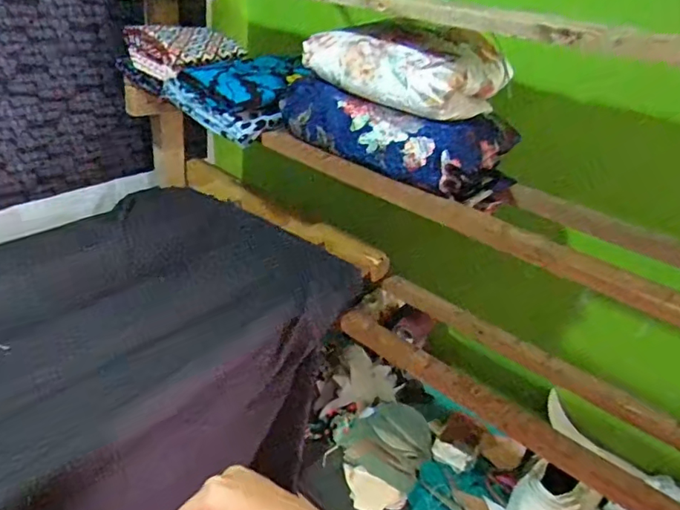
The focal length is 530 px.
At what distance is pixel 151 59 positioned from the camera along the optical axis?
0.888 metres

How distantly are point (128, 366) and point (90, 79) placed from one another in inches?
24.03

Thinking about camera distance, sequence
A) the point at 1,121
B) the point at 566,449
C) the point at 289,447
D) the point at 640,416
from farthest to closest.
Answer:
the point at 1,121 > the point at 289,447 > the point at 640,416 > the point at 566,449

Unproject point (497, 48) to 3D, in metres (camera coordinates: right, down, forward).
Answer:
(0.226, -0.298, 0.774)

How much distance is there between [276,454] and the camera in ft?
2.646

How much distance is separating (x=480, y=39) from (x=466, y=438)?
0.660 meters

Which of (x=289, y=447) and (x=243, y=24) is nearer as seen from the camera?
(x=289, y=447)

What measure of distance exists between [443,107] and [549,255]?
0.222 meters

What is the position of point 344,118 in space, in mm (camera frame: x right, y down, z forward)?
(6, -188, 722)

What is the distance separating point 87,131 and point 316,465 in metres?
0.789

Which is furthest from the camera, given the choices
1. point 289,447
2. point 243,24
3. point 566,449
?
point 243,24

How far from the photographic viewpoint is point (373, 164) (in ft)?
2.328

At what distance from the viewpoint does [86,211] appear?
1052 mm

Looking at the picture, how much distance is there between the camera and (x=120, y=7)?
985 mm

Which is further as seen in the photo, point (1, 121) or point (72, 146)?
point (72, 146)

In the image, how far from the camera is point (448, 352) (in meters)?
1.143

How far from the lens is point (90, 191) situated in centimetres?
108.8

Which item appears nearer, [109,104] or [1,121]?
[1,121]

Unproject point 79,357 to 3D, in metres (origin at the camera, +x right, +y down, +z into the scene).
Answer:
(-0.366, 0.144, 0.719)

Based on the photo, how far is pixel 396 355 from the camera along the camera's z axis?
792 mm

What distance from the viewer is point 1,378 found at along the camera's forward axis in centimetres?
65.5

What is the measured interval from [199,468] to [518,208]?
0.579 m

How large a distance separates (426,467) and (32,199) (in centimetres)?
87.9
